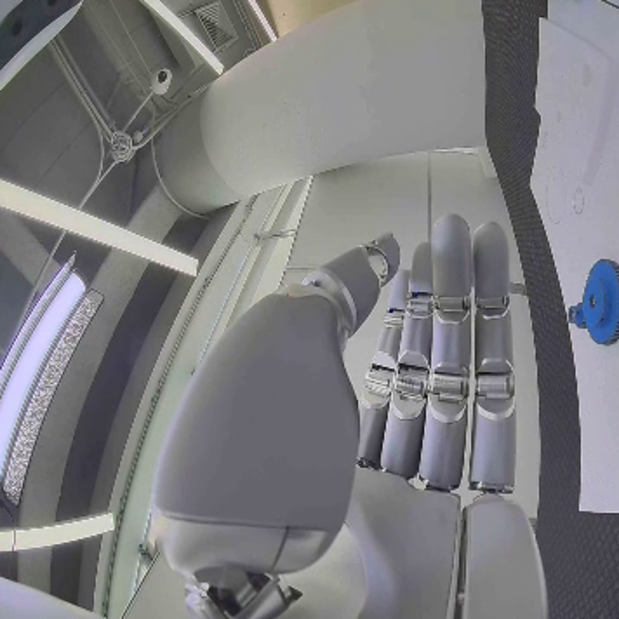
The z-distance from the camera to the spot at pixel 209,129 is 128.3cm.
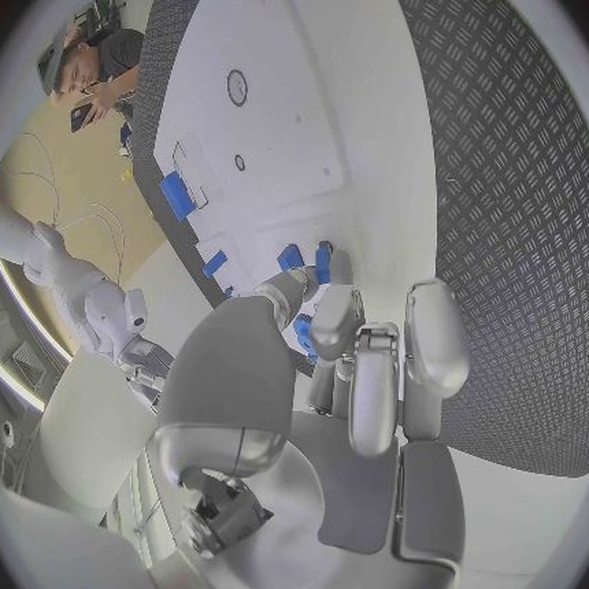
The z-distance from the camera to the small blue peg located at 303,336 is 23.6cm.
